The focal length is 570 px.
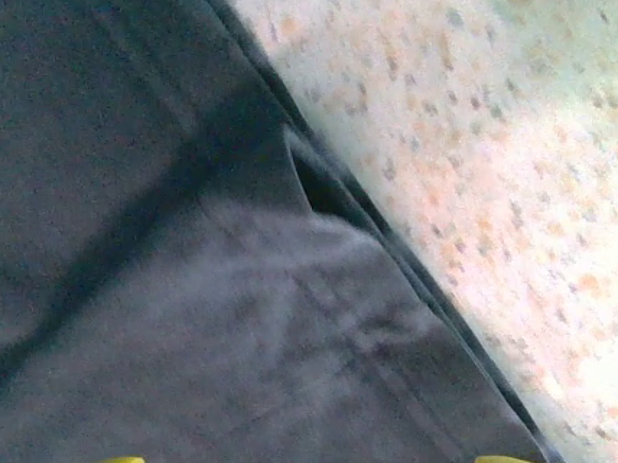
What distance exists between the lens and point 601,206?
0.434ft

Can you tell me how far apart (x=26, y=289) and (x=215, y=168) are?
66 mm

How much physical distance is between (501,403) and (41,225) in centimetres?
13.1

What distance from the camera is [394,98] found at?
13.0 centimetres

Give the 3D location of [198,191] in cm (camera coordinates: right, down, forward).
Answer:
(-2.7, -1.0, 14.0)

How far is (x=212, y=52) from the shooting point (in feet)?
0.429

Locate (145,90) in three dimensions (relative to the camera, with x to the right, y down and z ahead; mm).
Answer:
(-39, -33, 135)

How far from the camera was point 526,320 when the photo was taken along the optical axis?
143 mm

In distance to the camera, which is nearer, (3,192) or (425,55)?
(425,55)

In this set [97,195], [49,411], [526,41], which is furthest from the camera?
[49,411]

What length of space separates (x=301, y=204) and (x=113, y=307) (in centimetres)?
6.2

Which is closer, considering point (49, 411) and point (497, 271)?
point (497, 271)

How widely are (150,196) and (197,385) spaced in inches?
2.20

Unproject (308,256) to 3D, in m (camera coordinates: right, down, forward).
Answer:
(0.000, 0.006, 0.143)

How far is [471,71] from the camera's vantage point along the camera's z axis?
0.416 ft

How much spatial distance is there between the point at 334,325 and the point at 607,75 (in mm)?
85

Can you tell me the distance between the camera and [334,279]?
0.474ft

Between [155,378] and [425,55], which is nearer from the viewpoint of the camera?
[425,55]

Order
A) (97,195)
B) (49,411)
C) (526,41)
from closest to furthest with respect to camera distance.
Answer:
(526,41), (97,195), (49,411)

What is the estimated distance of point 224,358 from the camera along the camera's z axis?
0.155 meters

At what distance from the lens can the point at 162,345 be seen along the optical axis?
156 mm

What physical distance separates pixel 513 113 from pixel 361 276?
52mm

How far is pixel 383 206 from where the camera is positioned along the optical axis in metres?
0.138
